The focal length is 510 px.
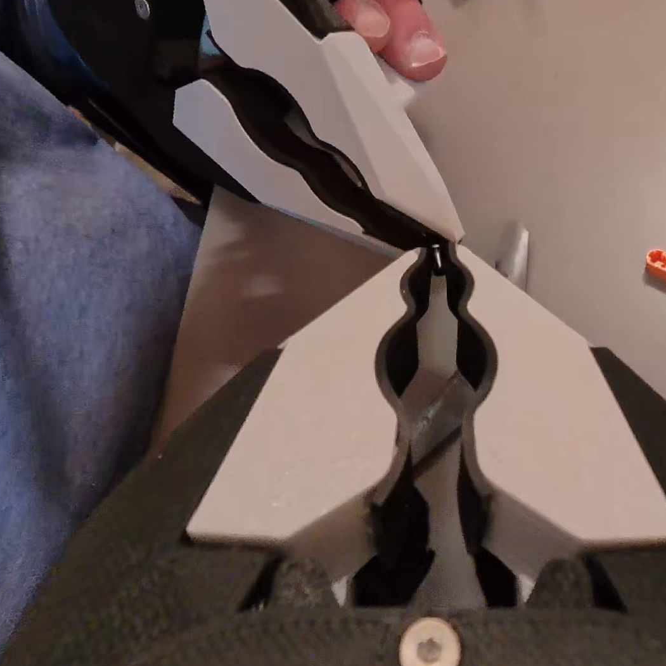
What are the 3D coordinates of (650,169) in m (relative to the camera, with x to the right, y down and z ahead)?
(0.127, -0.065, 0.178)

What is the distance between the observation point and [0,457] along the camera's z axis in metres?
0.224

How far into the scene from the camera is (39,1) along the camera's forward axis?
1.128 ft

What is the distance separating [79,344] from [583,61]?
0.264 metres

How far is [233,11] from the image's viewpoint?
0.470 ft

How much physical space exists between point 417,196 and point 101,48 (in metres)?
0.119

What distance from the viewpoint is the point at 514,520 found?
67mm

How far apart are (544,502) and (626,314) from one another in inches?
5.11

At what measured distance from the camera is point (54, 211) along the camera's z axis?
0.922 ft

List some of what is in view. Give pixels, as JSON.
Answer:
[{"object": "connector pin", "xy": [437, 258]}]

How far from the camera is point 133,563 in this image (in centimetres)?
6.9

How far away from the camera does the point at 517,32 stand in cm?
24.2

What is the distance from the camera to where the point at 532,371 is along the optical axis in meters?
0.085

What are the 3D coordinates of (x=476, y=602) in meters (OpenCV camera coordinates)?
(0.048, 0.086, 0.164)
